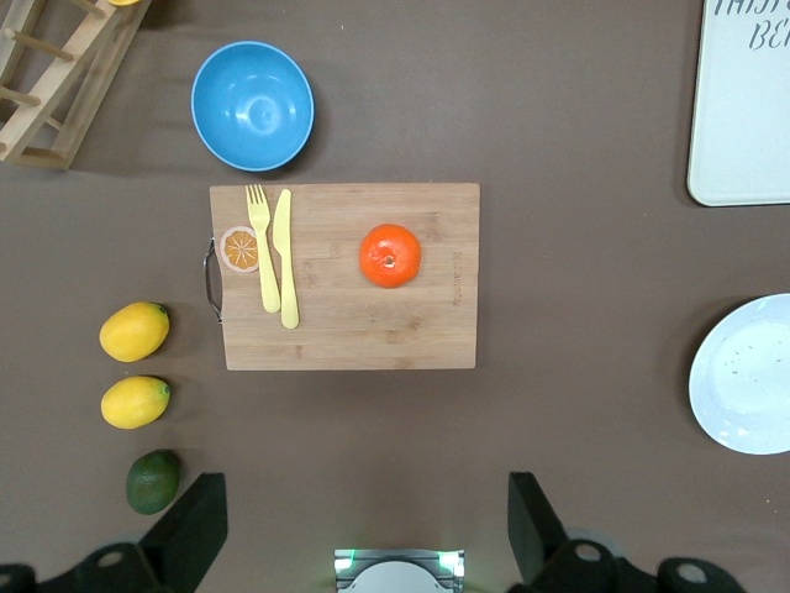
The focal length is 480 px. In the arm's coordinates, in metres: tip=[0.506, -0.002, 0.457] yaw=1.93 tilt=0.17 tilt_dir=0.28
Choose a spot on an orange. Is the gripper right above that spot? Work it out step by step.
Orange: pixel (390, 252)
Where the gripper would land: (394, 267)
Offset right in the image ~ -0.004 m
Offset up in the image ~ 0.017 m
Image right, in the arm's axes = (cos(yaw), sin(yaw)) = (cos(1.93), sin(1.93)) = (-0.352, 0.936)
Image up, in the arm's axes = (-sin(yaw), cos(yaw)) = (-0.936, -0.352)
Move = offset right * image right + offset up * image up = -0.004 * (-0.352, 0.936) + 0.017 * (-0.936, -0.352) = (-0.015, -0.010) m
New position = tip + move = (0.506, -0.002) + (-0.015, -0.010) = (0.491, -0.012) m
Distance to move = sqrt((-0.015)**2 + (-0.010)**2) = 0.018 m
Lined up (within 0.02 m)? 0.018 < 0.02, so yes
